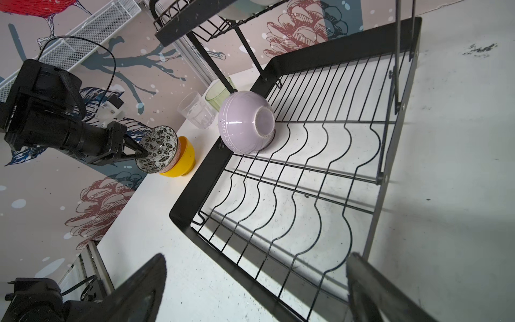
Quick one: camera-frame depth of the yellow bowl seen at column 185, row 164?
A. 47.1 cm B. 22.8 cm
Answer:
A
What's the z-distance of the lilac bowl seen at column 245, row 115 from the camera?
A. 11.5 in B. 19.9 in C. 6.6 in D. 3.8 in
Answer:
A
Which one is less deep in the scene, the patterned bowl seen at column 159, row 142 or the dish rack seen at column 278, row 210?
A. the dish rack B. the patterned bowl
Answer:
A
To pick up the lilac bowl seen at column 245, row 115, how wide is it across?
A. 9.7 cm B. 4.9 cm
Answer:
A
